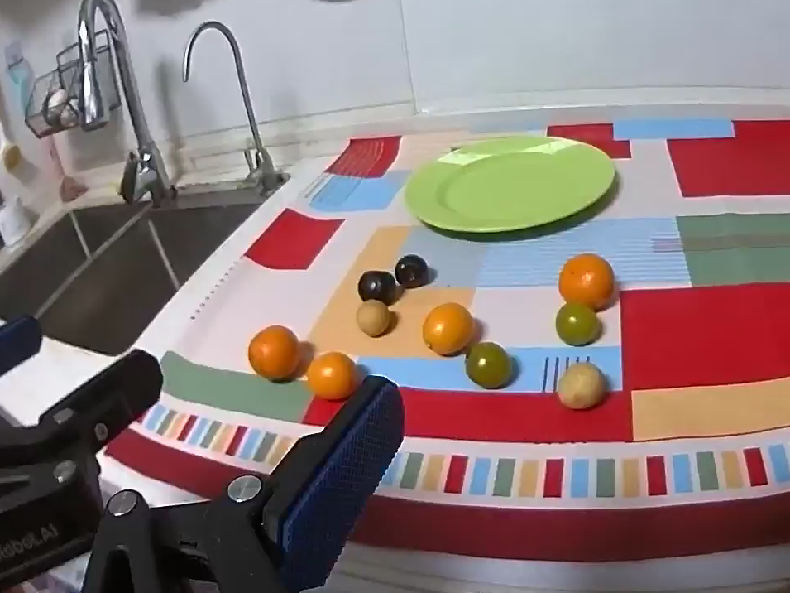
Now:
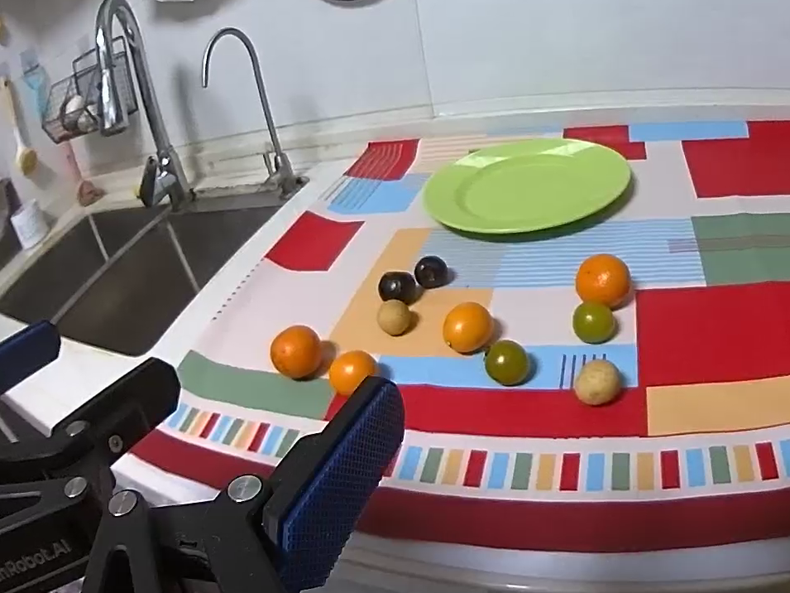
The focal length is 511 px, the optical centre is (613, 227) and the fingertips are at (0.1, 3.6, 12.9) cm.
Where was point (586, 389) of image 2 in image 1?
[569, 392]
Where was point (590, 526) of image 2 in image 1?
[575, 534]
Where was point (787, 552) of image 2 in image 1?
[778, 560]
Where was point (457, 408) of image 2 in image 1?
[437, 412]
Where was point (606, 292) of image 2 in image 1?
[590, 293]
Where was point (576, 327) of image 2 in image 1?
[559, 329]
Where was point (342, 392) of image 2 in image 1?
[321, 395]
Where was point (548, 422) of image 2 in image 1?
[531, 427]
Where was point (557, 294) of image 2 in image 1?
[540, 294]
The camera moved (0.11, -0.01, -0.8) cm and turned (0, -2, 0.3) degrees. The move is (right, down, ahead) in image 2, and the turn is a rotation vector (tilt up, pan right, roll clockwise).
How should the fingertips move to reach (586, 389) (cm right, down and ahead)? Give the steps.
Match in image 1: (569, 392)
Lens distortion: small
With the camera's turn undone = (569, 392) rotated by (0, 2, -0.3) degrees = (588, 392)
Disparity in y = 392 - 389 = 3 px, too small to triangulate
Depth ~ 28.7 cm
Right of the camera ~ -1.6 cm
Down from the camera ~ 9.4 cm
Offset = (right, down, depth) - fingertips = (-1.6, 9.4, 28.7) - (0.1, 3.6, 12.9) = (-1.7, 5.8, 15.8) cm
Would the fingertips close on that exact spot? no
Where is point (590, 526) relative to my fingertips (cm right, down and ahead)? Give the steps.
Match in image 1: (575, 534)
Lens distortion: too large to triangulate
Depth ~ 22.2 cm
Right of the camera ~ -1.1 cm
Down from the camera ~ 14.8 cm
Offset = (right, down, depth) - fingertips = (-1.1, 14.8, 22.2) - (0.1, 3.6, 12.9) = (-1.2, 11.2, 9.3) cm
Would the fingertips close on that exact spot? no
